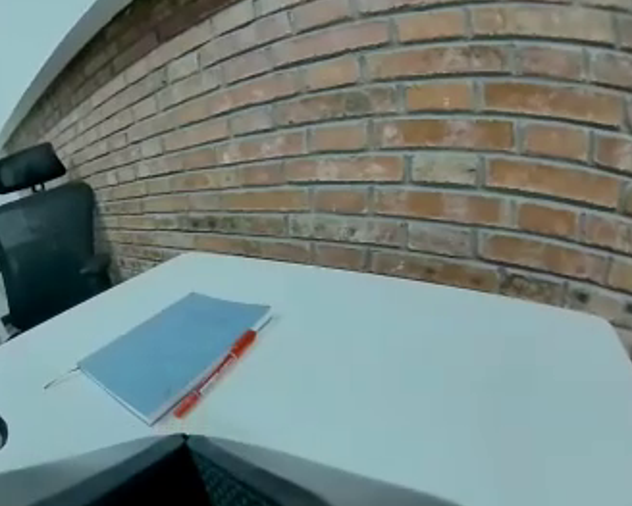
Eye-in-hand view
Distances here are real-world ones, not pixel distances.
How long would a straight line from the spot at (x=278, y=181) to the spot at (x=176, y=29) be?
~47.9 cm
Say the depth of the spot at (x=282, y=41).
~54.1 cm
Is the spot at (x=278, y=181) nearer to the point the photo was taken from than the spot at (x=297, y=318)? Answer yes or no.
no
So how far away from us is the spot at (x=147, y=75) in this picture?
~68.0 cm
Depth to the spot at (x=176, y=29), please.
~60.1 cm
Of the spot at (x=10, y=166) and the spot at (x=355, y=74), which has the smaller depth?
the spot at (x=355, y=74)
What's the length of the vector from the spot at (x=297, y=318) to the spot at (x=282, y=41)?
~53.1 cm
